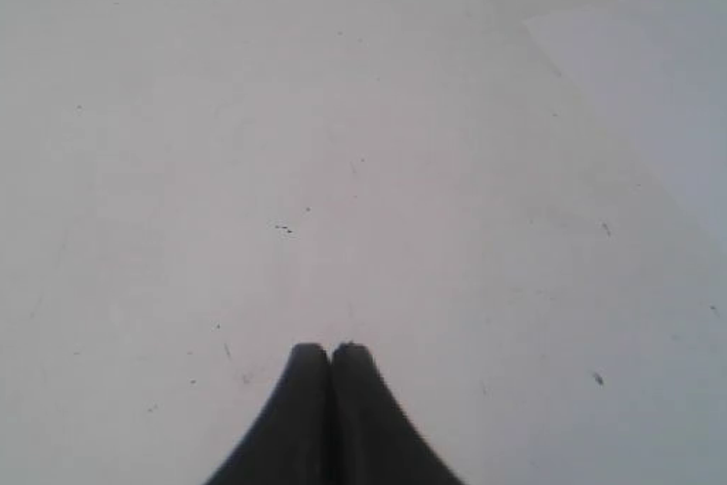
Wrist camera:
Estimate the distance from the fingertips to the paper at column 678, row 85. I need it in centimeters.

29.9

